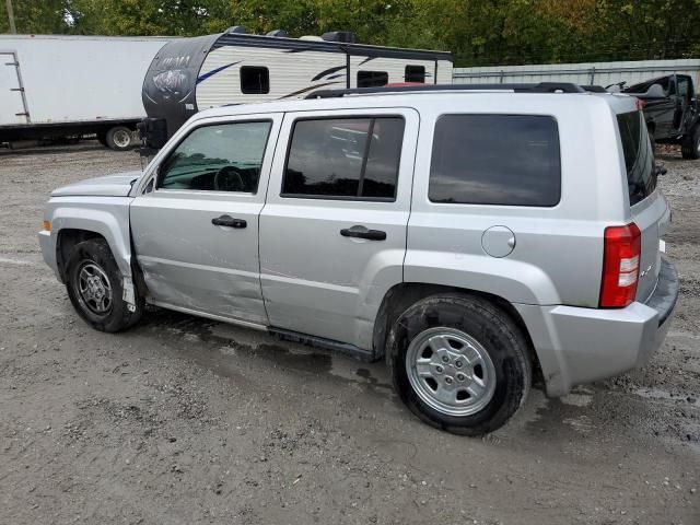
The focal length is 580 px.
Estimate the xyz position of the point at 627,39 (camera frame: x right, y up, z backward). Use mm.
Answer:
(11657, 9357, -24578)

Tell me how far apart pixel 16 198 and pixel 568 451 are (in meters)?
11.2

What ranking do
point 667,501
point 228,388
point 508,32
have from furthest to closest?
point 508,32 → point 228,388 → point 667,501

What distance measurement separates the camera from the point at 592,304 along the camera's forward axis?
8.87 feet

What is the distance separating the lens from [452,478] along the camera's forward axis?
2865mm

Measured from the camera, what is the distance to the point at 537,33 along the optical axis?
23.9 m

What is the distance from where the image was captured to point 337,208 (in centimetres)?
332

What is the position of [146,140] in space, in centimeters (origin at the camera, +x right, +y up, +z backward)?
(-466, 279, -1335)

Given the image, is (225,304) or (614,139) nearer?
(614,139)

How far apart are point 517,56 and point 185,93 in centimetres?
1735

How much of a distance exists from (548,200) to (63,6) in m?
41.7

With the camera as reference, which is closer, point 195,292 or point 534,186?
point 534,186

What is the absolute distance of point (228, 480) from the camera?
9.45ft

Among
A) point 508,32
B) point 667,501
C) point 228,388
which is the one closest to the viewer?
point 667,501

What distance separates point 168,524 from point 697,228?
7331 mm

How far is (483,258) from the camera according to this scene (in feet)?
9.43

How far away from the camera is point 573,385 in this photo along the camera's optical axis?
9.68ft

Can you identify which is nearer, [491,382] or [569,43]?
[491,382]

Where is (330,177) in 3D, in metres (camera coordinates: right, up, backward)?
(-0.11, 0.49, -3.40)

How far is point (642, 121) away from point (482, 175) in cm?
109

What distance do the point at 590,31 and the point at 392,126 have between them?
23.4m

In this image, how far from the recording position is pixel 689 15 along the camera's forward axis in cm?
2216

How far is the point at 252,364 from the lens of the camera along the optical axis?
4094 mm
